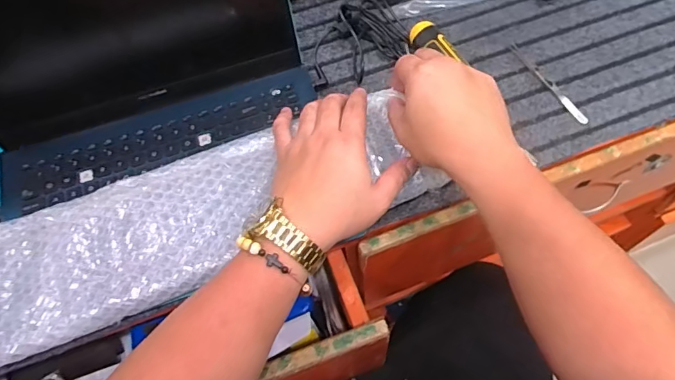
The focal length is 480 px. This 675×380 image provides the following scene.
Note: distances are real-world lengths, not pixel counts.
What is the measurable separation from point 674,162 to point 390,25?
20.51 inches

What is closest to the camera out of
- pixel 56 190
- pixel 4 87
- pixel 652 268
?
pixel 56 190

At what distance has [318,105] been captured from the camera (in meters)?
0.476

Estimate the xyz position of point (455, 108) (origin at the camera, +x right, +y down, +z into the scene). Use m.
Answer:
(0.100, -0.069, 0.399)

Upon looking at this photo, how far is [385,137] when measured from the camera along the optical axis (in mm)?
493

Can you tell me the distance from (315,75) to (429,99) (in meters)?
0.210

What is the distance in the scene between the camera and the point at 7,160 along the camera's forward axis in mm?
565

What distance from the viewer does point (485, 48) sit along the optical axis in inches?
23.58

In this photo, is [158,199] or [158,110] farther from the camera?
[158,110]

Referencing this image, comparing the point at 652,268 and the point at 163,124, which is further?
the point at 652,268

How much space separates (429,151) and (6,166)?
1.612ft

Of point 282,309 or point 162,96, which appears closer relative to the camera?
point 282,309

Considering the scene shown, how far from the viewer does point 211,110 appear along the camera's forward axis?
55.9cm

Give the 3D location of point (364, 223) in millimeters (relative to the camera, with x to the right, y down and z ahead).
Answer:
(24, 30, 428)

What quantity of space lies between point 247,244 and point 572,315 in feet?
0.849

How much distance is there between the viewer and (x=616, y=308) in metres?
0.342

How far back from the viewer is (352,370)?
25.01 inches

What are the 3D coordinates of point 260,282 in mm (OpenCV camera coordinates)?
(-62, 74, 387)

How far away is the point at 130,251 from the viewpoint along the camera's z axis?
1.515 ft

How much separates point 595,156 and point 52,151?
0.618m

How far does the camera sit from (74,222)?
474 mm

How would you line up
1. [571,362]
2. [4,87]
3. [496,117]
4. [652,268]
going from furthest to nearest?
[652,268] → [4,87] → [496,117] → [571,362]
